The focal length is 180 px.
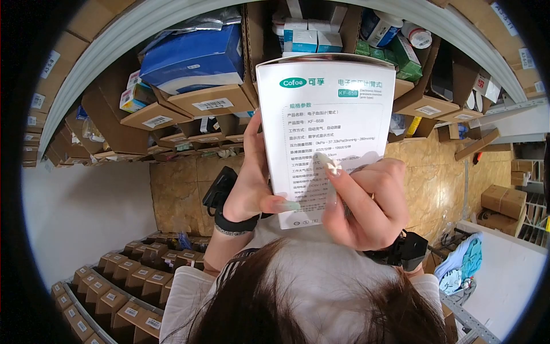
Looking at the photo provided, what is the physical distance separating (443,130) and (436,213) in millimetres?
923

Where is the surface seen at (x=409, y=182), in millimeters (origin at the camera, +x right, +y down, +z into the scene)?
(1126, 58, 1403)

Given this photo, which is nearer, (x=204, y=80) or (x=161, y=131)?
(x=204, y=80)

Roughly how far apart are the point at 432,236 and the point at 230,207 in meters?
2.259

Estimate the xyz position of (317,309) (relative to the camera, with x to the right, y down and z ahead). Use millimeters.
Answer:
(26, 131, 136)

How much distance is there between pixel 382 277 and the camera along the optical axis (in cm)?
15.9

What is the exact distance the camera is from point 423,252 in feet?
0.435

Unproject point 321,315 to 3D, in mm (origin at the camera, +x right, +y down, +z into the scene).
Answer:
(29, 136, 130)

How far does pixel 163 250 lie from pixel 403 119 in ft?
4.808

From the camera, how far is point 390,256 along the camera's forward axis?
16.6cm

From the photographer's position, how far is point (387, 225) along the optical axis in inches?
4.77

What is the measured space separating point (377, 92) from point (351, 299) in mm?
194

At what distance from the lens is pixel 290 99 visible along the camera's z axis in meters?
0.109

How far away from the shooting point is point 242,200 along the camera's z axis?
19.2cm

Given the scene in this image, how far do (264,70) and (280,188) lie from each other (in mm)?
98

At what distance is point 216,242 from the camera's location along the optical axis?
0.826ft

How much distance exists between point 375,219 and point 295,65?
0.405 feet

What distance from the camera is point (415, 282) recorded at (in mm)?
189

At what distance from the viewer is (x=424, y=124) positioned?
0.523 meters
